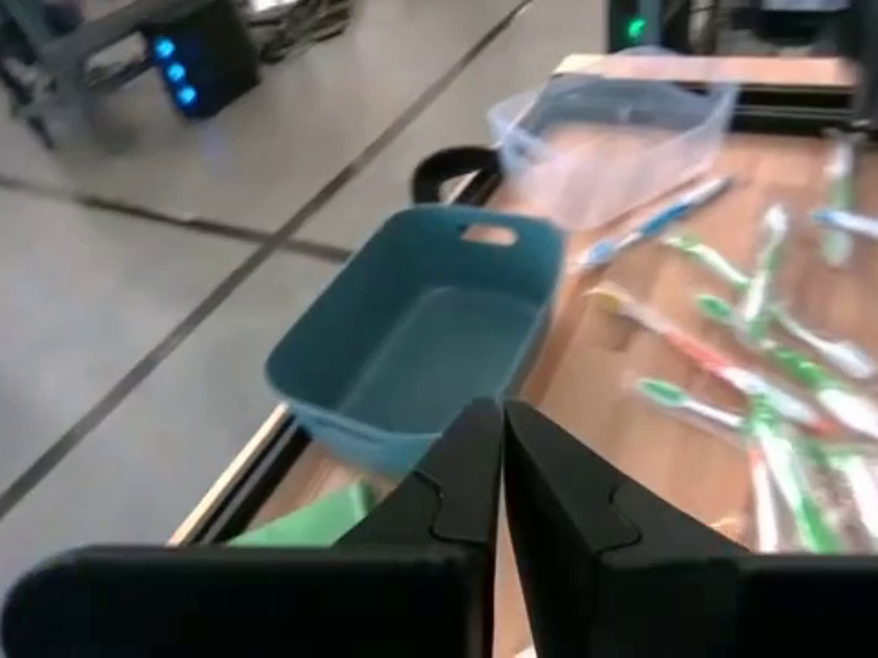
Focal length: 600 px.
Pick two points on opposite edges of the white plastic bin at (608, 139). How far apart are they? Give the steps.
Actual size ≈ 21.8 cm
Opposite edges: (511, 181), (729, 82)
Size in pixels = √((729 − 511)² + (181 − 82)²) = 239 px
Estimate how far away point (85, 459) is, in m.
1.612
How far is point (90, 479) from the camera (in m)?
1.554
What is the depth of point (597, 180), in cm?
51.9
